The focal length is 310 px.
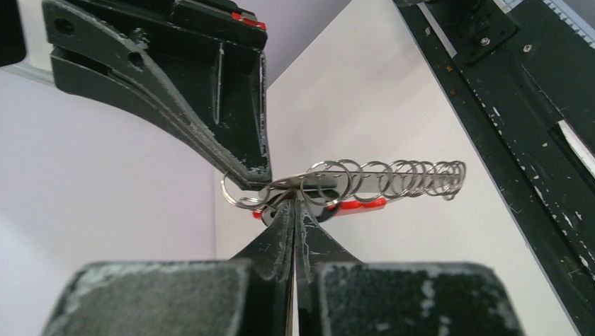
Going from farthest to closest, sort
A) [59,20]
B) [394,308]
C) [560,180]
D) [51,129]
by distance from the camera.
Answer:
[51,129] → [560,180] → [59,20] → [394,308]

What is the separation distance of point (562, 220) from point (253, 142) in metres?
0.352

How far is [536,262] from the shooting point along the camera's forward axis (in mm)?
330

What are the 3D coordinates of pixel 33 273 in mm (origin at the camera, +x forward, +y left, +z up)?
(593, 518, -207)

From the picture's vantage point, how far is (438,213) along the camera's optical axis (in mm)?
423

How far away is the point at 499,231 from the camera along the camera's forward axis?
1.192ft

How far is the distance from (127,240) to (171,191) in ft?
0.596

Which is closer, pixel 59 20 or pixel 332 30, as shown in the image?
pixel 59 20

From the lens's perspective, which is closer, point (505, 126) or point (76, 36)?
point (76, 36)

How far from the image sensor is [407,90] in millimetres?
511

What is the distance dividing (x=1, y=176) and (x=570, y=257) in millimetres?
958

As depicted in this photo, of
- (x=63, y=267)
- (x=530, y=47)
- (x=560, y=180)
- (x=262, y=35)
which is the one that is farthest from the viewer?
(x=63, y=267)

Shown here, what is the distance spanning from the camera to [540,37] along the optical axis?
37.4 centimetres

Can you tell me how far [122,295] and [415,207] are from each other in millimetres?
463

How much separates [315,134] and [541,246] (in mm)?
433

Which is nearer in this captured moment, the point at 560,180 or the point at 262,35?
the point at 262,35

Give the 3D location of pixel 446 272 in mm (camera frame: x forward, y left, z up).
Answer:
(33, -16, -12)

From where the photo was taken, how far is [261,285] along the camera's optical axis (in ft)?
0.138

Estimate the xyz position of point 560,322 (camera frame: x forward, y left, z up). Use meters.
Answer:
(0.305, -0.267, -0.157)

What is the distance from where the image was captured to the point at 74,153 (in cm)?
74.8

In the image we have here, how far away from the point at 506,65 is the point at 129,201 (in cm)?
83.5

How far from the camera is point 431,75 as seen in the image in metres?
0.484

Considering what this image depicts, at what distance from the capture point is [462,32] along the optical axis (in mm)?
451
